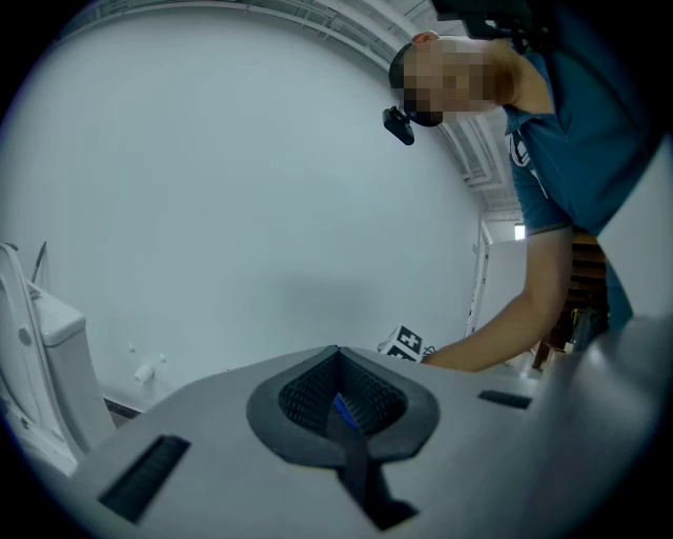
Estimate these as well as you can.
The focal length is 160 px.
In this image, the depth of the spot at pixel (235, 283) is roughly 55.2 cm.
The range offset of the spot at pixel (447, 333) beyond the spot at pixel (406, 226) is 52.3 cm.
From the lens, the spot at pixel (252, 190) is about 55.0 cm away.
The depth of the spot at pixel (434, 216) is 116.1 cm.
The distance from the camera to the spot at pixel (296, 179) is 62.8 cm.
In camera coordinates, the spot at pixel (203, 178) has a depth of 45.2 cm.
